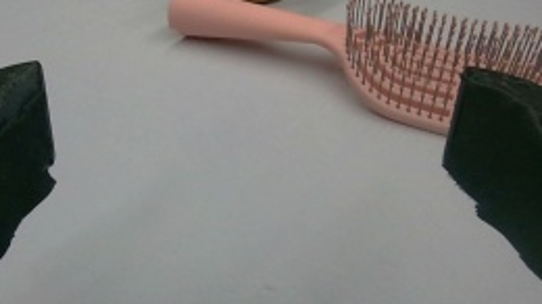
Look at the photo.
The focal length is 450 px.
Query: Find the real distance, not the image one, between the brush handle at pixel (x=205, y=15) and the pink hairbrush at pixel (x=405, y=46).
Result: 115 mm
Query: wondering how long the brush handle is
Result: 102 mm
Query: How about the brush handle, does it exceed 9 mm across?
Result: yes
